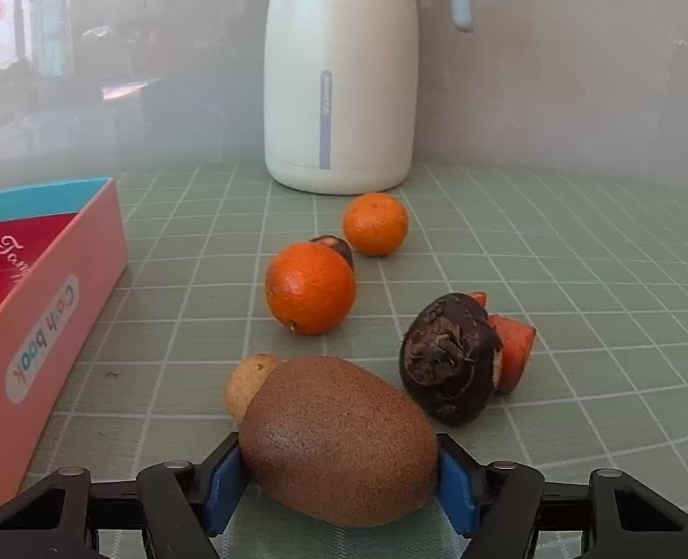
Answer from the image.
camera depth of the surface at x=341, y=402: 122 mm.
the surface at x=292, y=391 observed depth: 126 mm.
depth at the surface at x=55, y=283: 181 mm.
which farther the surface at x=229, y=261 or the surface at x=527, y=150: The surface at x=527, y=150.
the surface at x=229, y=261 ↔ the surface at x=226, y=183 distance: 147 mm.
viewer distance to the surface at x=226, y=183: 413 mm.
